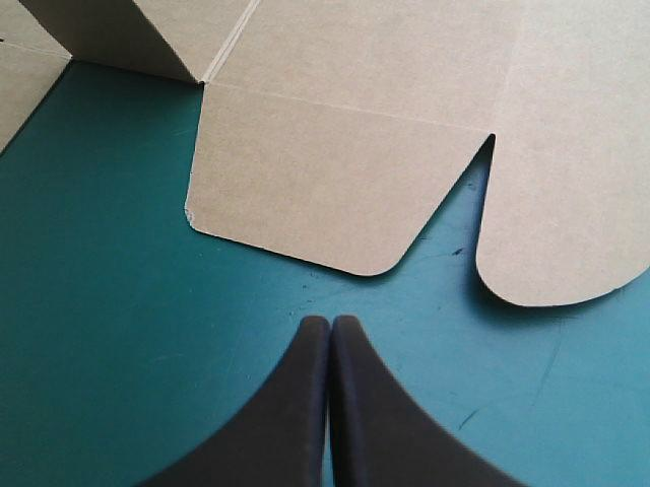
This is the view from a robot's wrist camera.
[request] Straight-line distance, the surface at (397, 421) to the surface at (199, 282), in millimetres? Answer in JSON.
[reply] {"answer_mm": 202}
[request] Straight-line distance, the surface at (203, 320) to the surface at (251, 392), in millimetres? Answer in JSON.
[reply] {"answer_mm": 44}
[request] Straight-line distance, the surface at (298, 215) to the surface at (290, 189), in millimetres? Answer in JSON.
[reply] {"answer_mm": 18}
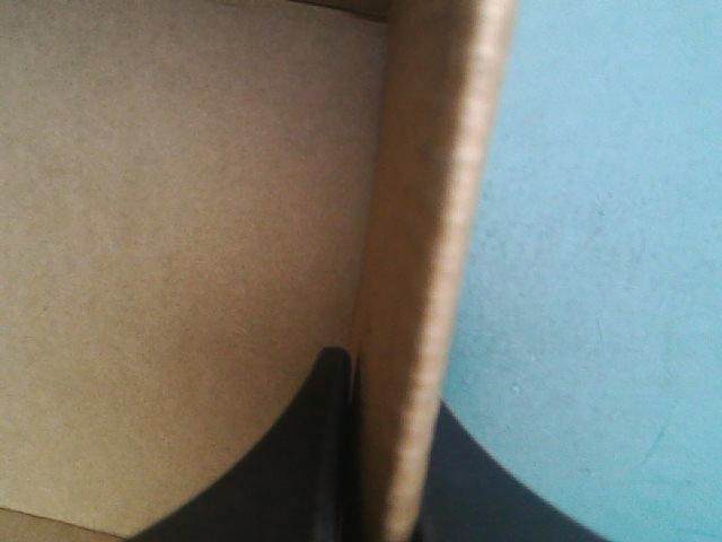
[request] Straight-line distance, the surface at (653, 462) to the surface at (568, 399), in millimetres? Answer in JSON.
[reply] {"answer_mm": 46}
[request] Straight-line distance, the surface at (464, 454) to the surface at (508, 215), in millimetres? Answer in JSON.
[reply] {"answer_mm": 203}
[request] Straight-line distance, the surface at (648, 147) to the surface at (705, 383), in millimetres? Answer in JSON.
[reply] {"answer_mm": 112}
